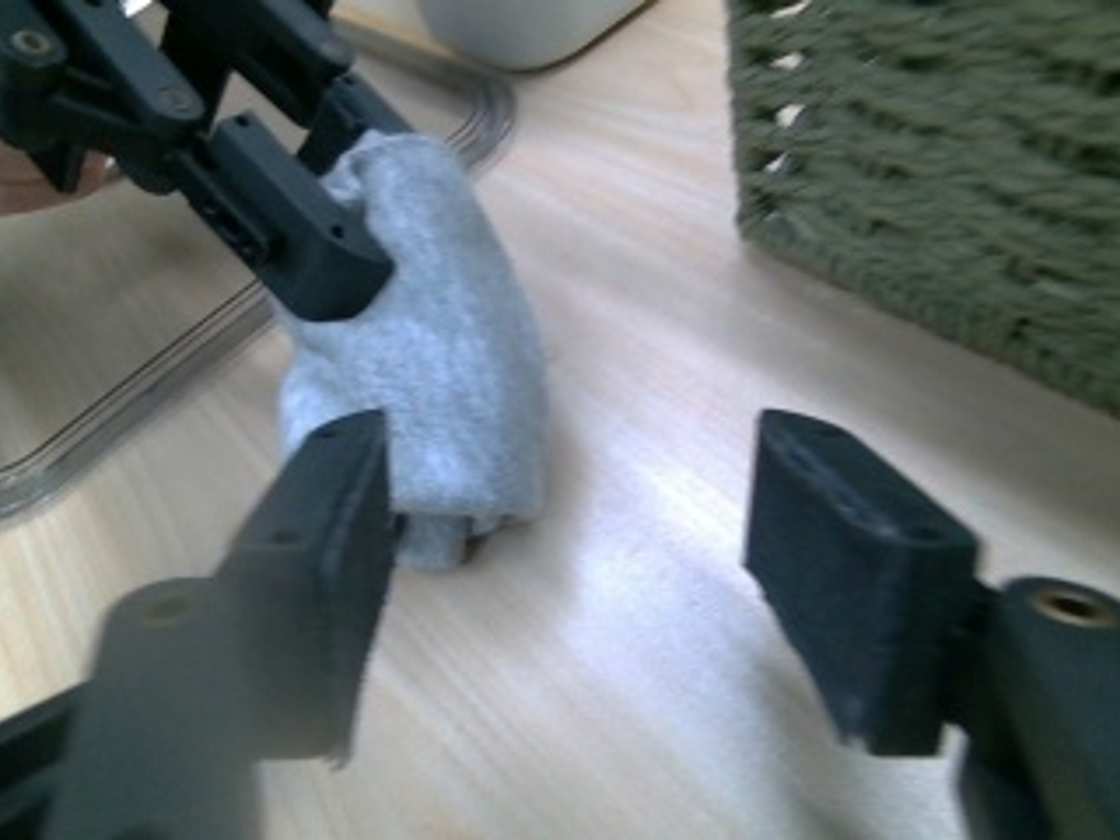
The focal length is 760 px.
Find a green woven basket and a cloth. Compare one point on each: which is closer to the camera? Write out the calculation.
Green woven basket: at (995, 148), depth ≈ 11.4 cm
Cloth: at (432, 358), depth ≈ 13.6 cm
Comparison: 11.4 < 13.6
Answer: green woven basket
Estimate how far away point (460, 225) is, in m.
0.141
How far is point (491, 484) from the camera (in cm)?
13.4
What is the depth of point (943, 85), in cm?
11.4
